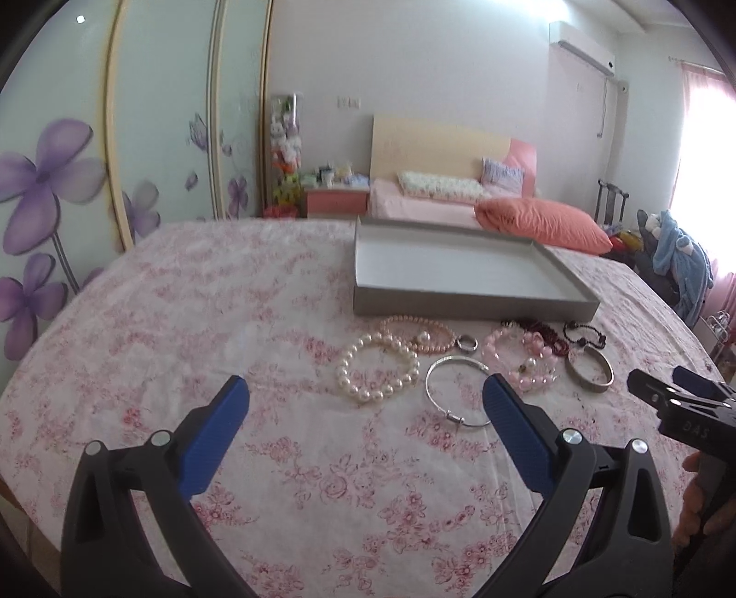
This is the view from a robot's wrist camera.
Query: Relative to the camera, is the wide metal cuff near (590, 374) nearer than the pink pillow near (543, 221)? (yes/no)
Result: Yes.
Query: I need the actual distance from the wide metal cuff near (590, 374) to the pink pillow near (543, 221), not the on-screen one. Use mm. Tell me briefly.
Result: Close to 1179 millimetres.
Query: Tell me how far it is between the empty grey tray near (469, 306) and the spot at pixel (406, 331). Use mm. Tell me briefly.
Result: Roughly 72 millimetres.
Query: distance camera the empty grey tray near (469, 306)
Use mm. Tell me briefly.
Result: Roughly 279 millimetres from the viewpoint.
Query: The spot at pixel (533, 326) vs the spot at pixel (222, 215), which is nearer the lens? Answer in a sentence.
Result: That's the spot at pixel (533, 326).
